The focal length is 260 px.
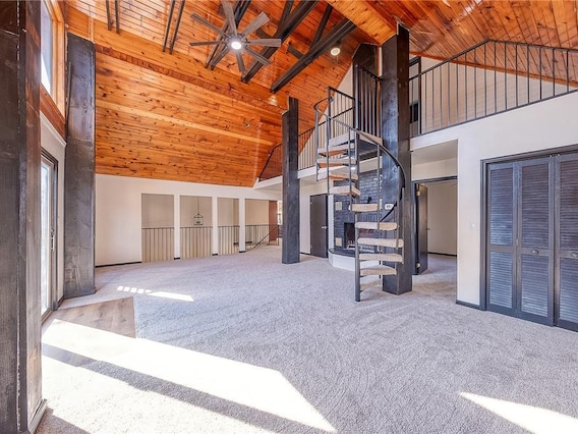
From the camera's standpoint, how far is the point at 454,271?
563cm

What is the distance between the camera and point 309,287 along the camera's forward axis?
4435 millimetres

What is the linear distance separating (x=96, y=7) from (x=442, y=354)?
665 cm

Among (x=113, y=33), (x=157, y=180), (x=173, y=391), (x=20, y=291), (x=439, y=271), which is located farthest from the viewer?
(x=157, y=180)

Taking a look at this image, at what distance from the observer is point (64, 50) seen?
409 cm

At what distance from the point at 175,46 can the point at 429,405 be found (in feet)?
21.3

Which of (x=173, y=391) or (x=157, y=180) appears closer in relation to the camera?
(x=173, y=391)

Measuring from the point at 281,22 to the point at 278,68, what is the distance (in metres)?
1.43

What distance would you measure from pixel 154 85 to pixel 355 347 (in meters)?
5.89

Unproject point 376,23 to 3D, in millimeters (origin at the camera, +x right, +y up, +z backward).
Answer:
(1257, 2778, -3746)

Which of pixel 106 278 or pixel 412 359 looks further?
pixel 106 278

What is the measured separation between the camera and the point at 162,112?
229 inches

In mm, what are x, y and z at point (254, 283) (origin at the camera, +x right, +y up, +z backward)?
(-610, -1203, -4744)

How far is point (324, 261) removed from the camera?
7115 millimetres

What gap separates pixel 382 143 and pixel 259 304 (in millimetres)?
3131

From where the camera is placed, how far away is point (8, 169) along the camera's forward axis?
4.46ft

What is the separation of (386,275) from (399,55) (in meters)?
3.41

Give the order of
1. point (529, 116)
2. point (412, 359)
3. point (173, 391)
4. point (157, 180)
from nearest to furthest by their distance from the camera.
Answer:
point (173, 391)
point (412, 359)
point (529, 116)
point (157, 180)

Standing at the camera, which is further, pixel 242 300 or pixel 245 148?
pixel 245 148

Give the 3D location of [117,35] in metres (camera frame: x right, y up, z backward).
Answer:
(-2.99, 3.18, -4.64)

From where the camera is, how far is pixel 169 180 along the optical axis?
7714mm

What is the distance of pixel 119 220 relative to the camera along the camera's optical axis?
6.91 metres

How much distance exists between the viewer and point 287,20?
4653mm
